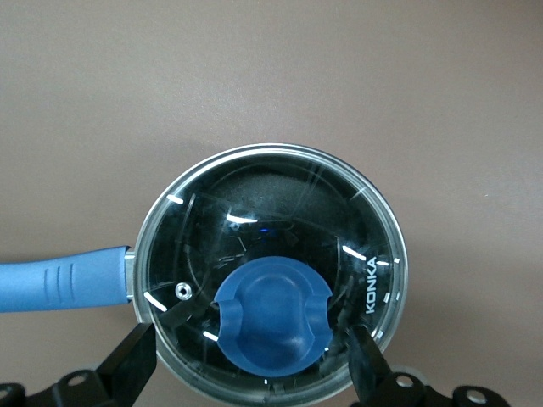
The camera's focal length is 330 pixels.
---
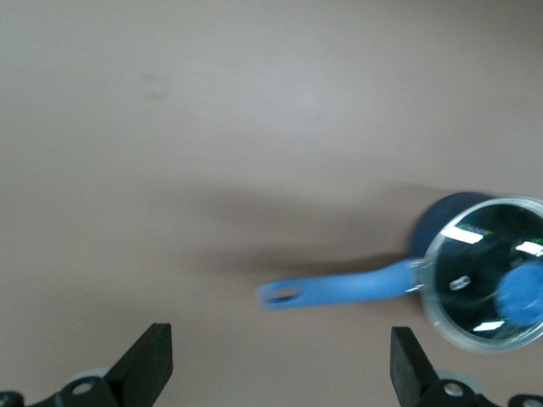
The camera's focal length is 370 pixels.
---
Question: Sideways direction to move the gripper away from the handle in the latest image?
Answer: Left

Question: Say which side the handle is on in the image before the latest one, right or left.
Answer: Left

